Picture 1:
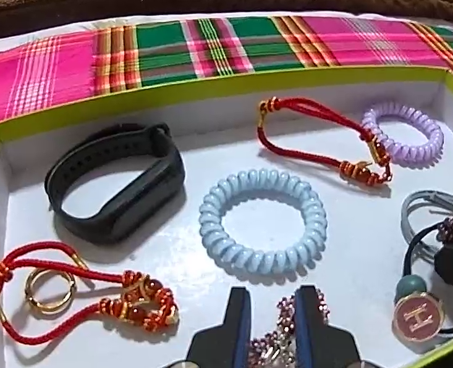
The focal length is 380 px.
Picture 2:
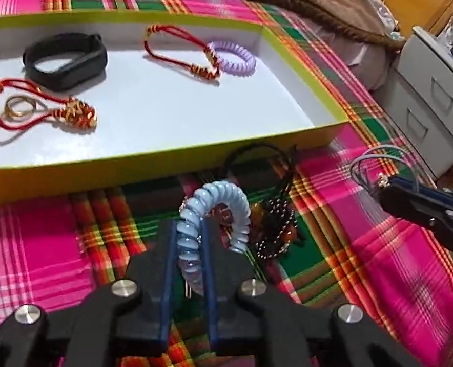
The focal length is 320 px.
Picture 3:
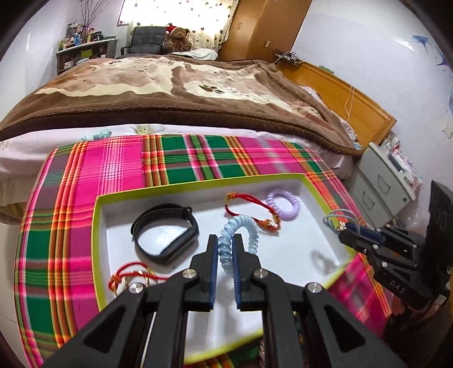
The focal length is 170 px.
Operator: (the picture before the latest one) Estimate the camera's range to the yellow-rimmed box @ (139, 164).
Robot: 16.1 cm.
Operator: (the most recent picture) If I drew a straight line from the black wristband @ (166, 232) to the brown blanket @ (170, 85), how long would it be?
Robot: 68.4 cm.
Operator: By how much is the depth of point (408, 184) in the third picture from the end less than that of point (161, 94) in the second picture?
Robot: 4.3 cm.
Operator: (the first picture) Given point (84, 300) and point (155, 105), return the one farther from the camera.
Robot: Point (155, 105).
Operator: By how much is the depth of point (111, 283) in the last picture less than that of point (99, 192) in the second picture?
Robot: 6.6 cm.
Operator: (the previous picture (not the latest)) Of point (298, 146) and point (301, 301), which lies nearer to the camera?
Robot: Point (301, 301).
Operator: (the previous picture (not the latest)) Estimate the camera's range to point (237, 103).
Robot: 26.2 cm.
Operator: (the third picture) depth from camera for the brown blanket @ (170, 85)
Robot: 60.3 cm.
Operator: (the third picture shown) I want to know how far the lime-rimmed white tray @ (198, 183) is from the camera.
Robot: 18.1 cm.
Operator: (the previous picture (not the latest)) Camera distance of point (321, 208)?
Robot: 23.4 cm.
